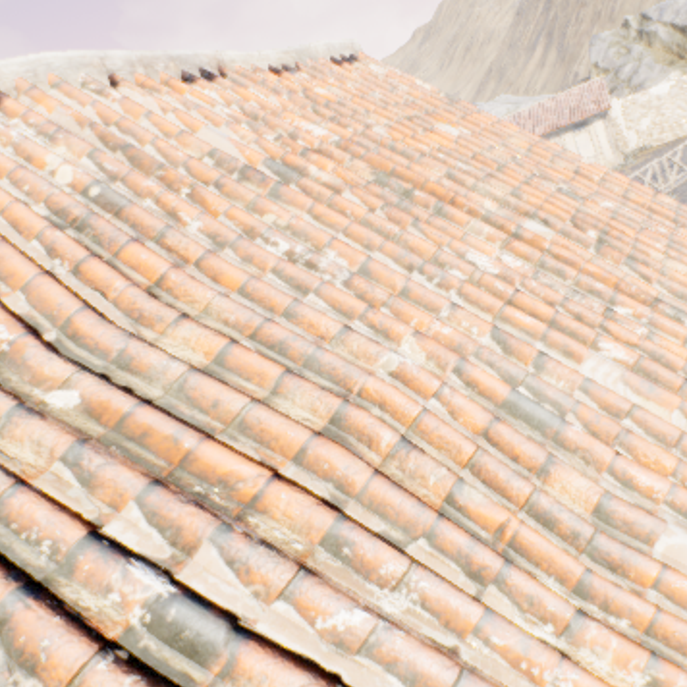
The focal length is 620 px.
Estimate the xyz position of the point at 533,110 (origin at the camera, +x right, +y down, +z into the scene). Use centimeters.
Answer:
(1052, -1285, 3247)

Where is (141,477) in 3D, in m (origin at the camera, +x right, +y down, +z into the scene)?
(-0.50, 0.34, 1.66)

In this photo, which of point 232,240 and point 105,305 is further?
point 232,240

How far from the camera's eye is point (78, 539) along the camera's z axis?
4.92ft

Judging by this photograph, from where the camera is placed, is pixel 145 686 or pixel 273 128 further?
pixel 273 128

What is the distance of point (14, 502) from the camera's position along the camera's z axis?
154cm

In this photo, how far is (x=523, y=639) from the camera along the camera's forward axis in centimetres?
155

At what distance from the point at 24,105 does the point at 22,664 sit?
2655mm

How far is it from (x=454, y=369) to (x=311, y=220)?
1.17 meters

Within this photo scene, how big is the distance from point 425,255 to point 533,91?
75.6m

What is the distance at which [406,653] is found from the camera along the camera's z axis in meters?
1.47

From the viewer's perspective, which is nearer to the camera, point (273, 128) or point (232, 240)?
point (232, 240)

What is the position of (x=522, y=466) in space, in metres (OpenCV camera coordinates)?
(0.63, 0.42, 2.11)

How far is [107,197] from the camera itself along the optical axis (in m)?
2.69

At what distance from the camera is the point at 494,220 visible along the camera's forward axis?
3.64 metres

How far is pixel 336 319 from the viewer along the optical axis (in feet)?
8.22

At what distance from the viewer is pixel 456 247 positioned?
3210 millimetres

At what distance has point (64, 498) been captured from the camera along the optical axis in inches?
64.2

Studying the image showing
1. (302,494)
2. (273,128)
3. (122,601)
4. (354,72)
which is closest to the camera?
(122,601)

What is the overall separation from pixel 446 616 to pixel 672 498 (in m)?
1.06

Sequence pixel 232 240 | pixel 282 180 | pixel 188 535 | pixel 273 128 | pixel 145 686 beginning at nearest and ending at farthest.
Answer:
pixel 145 686, pixel 188 535, pixel 232 240, pixel 282 180, pixel 273 128

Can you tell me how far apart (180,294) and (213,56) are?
9.10ft

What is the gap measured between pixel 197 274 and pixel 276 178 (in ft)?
3.52
